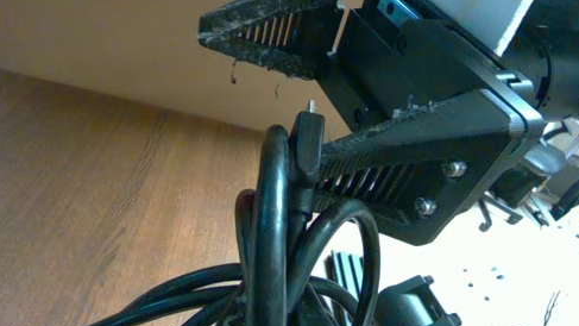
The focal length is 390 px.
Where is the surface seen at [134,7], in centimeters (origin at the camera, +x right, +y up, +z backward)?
(-30.3, 30.4, -75.0)

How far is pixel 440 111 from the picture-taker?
0.128 m

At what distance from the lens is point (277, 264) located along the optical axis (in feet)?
0.241

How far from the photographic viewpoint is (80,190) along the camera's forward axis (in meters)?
0.594

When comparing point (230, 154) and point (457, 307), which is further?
point (230, 154)

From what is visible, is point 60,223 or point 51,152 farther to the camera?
point 51,152

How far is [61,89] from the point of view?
79.9 cm

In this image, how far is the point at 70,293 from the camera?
0.461 metres

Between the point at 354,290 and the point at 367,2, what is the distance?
464 millimetres

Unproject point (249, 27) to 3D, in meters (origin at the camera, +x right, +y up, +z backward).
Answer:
(-0.020, 0.068, -0.195)

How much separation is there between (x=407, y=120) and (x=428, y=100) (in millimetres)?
39

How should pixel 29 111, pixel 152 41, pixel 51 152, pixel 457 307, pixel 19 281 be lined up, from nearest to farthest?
pixel 457 307, pixel 19 281, pixel 51 152, pixel 29 111, pixel 152 41

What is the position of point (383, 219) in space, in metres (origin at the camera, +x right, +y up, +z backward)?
(0.036, -0.022, -0.149)

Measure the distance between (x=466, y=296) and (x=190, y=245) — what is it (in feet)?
1.236

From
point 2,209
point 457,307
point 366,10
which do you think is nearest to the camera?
point 366,10

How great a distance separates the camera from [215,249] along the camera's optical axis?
1.918 feet

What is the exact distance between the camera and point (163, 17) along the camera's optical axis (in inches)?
29.97

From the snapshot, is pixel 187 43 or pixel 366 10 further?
pixel 187 43

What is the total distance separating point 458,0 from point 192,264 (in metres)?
0.488

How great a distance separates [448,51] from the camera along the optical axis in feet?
0.484

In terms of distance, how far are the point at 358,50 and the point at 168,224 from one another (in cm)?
47.7

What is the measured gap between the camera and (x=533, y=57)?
0.615ft

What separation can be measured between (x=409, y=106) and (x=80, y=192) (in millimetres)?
571
